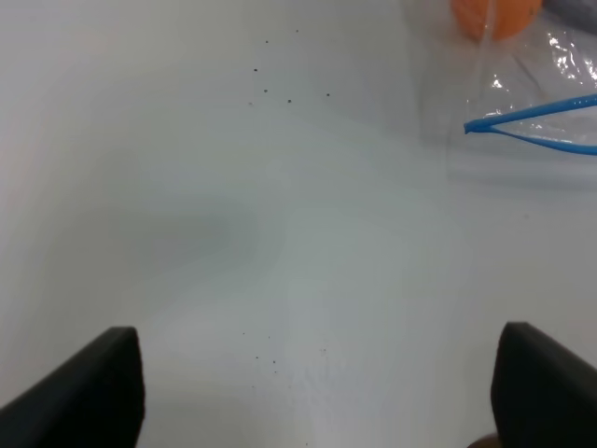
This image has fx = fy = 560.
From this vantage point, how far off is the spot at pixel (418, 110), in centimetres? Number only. 47.9
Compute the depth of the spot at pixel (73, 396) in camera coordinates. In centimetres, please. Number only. 9.2
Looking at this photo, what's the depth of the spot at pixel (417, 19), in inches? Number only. 21.8
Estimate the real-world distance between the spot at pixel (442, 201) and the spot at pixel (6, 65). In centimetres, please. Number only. 38.8
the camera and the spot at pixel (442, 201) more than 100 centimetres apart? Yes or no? No
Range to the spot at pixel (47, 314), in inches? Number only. 14.2
